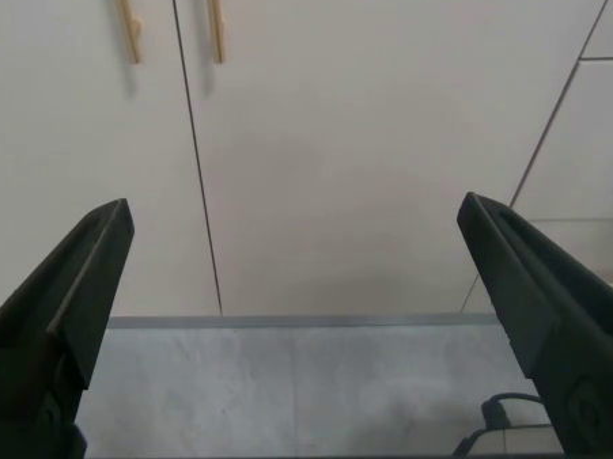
Query: Is it more than 200 cm from the camera to point x=229, y=284?
Result: No.
Query: What is the direct line distance between point x=23, y=148 and point x=226, y=239? Measure in centimetres.
Result: It's about 26.2 cm.
Query: Give the depth of point x=218, y=174 relative to the camera. Measure in centimetres.
Result: Its depth is about 51.0 cm.
Query: does point x=23, y=148 exceed 90 cm in distance from the camera
Result: No.
